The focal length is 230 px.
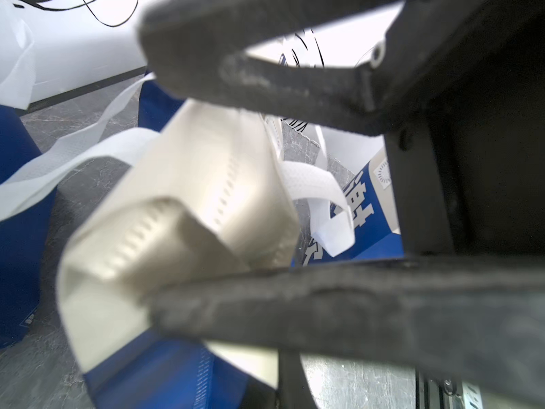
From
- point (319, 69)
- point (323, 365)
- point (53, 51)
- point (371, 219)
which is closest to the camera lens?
point (319, 69)

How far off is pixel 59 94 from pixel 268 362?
0.54 metres

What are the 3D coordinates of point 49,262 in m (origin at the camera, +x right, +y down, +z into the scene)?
(-0.250, 0.061, 0.257)

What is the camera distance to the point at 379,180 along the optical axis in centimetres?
23.5

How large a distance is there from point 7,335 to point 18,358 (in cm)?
2.5

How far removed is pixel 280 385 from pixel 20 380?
285 millimetres

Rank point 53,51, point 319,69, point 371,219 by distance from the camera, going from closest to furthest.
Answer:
1. point 319,69
2. point 371,219
3. point 53,51

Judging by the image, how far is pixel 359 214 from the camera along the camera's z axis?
0.832 feet

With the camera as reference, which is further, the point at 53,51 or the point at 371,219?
the point at 53,51

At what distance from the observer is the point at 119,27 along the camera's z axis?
17.40 inches

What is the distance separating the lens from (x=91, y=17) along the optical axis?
39.3 centimetres

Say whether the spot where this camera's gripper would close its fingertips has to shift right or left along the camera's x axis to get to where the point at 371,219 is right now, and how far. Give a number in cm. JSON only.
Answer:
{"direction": "right", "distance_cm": 10.1}

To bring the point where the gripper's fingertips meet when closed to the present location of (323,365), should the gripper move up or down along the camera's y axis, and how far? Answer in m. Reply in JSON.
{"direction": "down", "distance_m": 0.155}

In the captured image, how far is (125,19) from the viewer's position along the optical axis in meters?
0.45

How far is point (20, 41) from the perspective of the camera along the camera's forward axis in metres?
0.17

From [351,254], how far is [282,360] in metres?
0.20

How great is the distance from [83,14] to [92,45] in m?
0.04

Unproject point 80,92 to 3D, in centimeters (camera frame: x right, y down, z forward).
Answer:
(-33.9, -18.5, 40.9)

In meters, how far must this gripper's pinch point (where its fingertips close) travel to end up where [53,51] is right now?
0.53

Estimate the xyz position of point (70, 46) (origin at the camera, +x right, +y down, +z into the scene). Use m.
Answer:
(-0.338, -0.247, 0.388)

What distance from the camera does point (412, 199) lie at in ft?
0.26

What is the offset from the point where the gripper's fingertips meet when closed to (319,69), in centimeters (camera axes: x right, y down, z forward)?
(1.1, -8.5, -3.4)

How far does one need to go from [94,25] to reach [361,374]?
0.69 metres

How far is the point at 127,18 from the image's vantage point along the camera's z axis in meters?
0.45

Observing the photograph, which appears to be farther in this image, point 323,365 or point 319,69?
point 323,365

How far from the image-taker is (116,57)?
46.5cm
